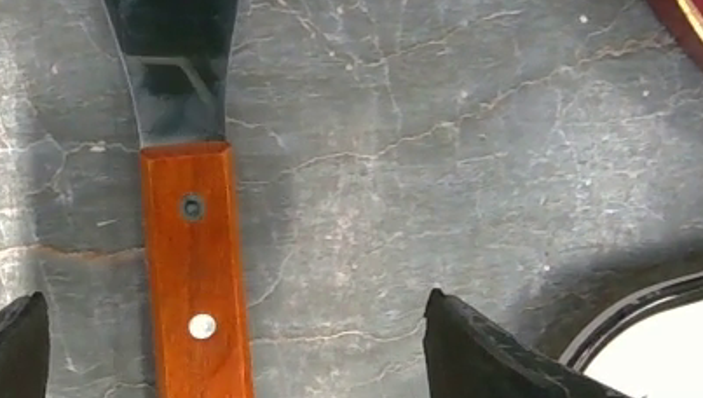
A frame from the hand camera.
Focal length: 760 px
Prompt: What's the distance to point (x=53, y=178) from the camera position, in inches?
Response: 7.3 in from the camera.

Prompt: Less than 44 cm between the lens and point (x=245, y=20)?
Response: Yep

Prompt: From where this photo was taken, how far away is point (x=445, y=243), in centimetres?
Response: 21.8 cm, roughly.

